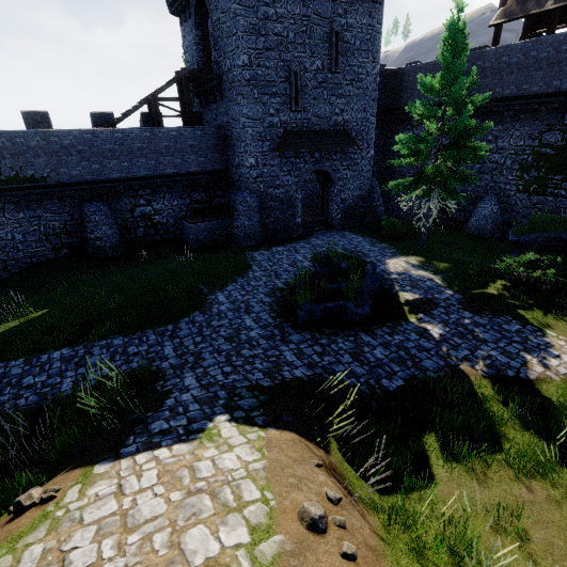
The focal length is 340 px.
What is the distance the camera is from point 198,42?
75.6ft

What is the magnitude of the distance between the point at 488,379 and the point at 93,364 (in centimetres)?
1136

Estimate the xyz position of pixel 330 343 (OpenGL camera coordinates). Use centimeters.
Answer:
(142, -184, -1022)

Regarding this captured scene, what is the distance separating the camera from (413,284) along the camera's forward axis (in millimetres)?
14716

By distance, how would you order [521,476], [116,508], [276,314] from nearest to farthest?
[116,508]
[521,476]
[276,314]

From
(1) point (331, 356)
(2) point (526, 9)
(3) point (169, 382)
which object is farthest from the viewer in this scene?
(2) point (526, 9)

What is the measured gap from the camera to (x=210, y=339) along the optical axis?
10.9 meters

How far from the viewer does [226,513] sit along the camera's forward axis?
11.5 ft

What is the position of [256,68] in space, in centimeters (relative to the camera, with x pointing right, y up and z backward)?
(-142, 1145, -1916)

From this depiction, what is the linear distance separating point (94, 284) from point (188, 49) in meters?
18.1

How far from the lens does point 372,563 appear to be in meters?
3.46

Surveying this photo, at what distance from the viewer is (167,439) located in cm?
520

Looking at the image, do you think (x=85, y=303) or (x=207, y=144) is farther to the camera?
(x=207, y=144)

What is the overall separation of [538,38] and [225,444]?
968 inches

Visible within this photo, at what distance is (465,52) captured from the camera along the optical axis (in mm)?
15231

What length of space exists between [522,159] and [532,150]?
65 centimetres

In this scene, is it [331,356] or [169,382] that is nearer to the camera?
[169,382]

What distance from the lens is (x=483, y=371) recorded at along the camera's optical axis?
30.9 ft

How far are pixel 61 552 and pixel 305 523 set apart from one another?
93.5 inches

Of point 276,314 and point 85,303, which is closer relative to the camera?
point 276,314

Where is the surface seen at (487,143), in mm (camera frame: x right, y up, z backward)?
(12939, 8783, -22040)

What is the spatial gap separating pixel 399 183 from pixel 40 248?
793 inches

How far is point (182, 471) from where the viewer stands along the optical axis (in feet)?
14.0
